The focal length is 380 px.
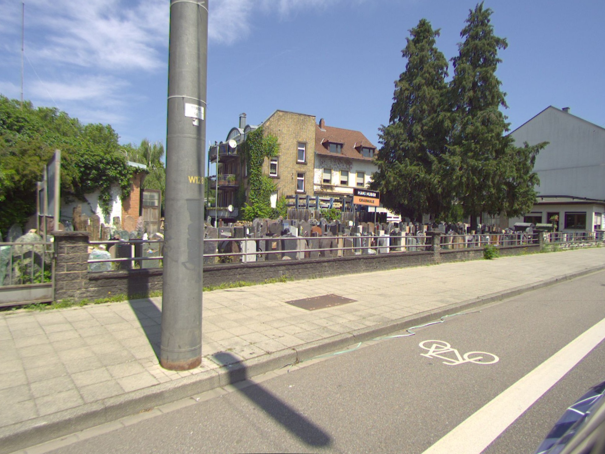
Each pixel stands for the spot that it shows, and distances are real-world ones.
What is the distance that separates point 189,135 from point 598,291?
33.4ft

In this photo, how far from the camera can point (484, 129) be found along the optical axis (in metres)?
23.8

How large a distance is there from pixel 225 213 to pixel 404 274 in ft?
106

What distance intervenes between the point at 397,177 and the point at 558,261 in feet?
46.7

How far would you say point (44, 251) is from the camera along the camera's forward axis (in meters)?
5.10

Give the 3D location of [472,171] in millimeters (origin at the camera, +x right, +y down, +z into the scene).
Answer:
(10473, -3334, 23958)

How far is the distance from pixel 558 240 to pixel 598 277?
44.9ft

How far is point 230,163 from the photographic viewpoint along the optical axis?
44.2m

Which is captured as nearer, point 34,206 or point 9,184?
point 9,184

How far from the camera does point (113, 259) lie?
5.67 metres

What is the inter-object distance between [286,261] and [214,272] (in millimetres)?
1766

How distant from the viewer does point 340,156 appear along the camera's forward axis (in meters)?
42.1

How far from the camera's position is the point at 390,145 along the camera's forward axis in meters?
29.4

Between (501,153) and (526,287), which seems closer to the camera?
(526,287)

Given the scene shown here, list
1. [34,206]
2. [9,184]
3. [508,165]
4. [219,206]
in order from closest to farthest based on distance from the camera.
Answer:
1. [9,184]
2. [34,206]
3. [508,165]
4. [219,206]

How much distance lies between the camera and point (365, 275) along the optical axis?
9306 mm

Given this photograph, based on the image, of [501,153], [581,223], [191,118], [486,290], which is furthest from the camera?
[581,223]

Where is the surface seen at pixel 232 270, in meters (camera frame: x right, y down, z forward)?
(-1.34, 0.80, 7.11)

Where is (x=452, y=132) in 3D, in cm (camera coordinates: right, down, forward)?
(993, -604, 2568)

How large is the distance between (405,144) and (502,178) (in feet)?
22.8

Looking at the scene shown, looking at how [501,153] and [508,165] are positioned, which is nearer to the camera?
[508,165]

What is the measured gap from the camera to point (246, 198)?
1556 inches

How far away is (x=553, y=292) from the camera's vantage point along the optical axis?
359 inches
